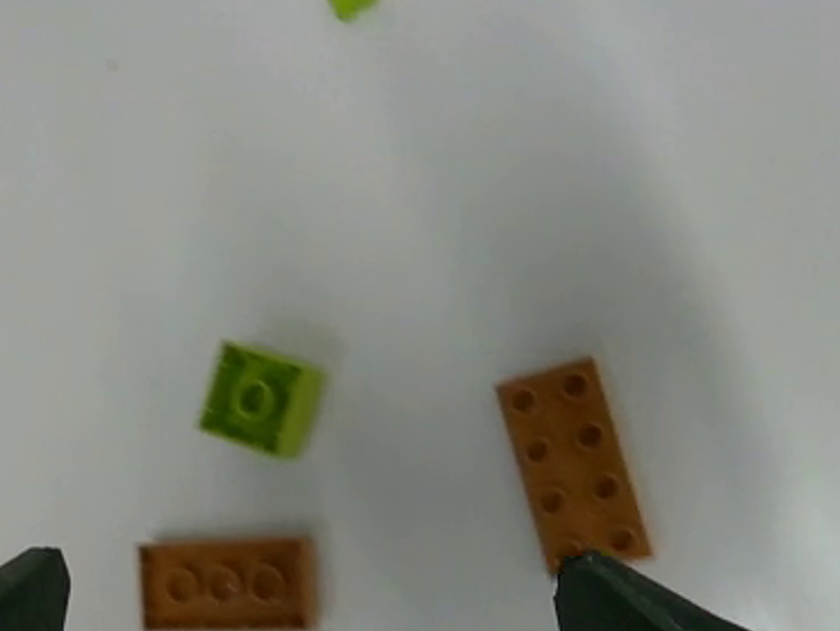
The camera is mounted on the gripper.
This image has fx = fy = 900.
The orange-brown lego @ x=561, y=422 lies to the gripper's right.
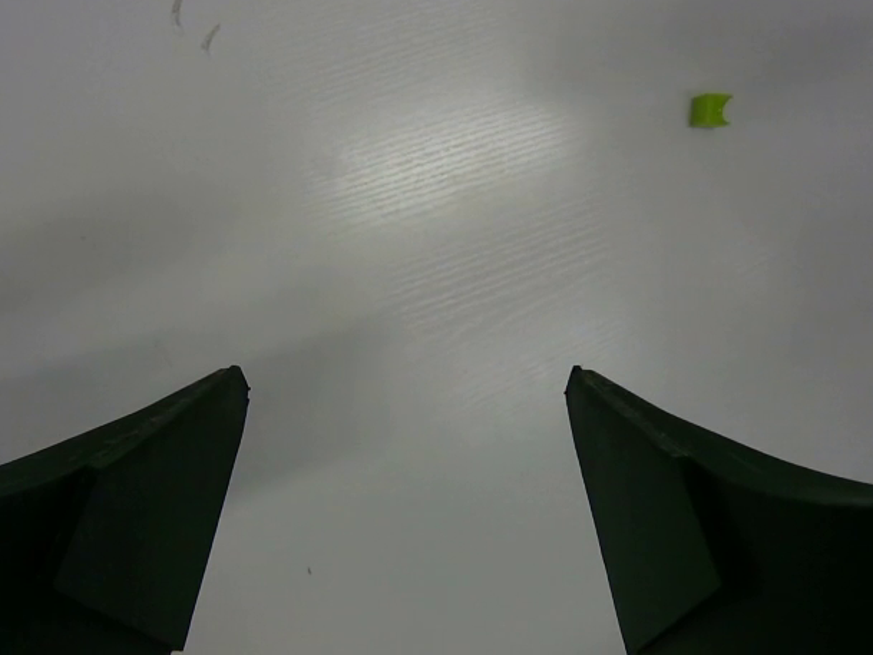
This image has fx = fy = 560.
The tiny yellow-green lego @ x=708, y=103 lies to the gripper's right.
